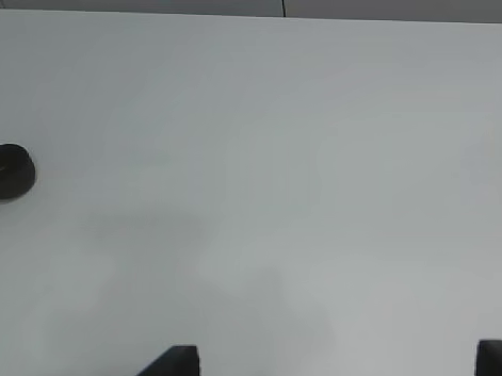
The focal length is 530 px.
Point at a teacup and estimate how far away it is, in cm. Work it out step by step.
Location: (6, 169)
Edge pixels: (9, 144), (9, 200)
Size in the image = 200 - 144 = 56 px
Physical size: about 4.8 cm
Distance = focal length * physical size / size in the image = 530 * 4.8 / 56 = 45.4 cm
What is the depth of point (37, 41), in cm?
56.3
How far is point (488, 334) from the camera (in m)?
0.377
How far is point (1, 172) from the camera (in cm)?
42.6
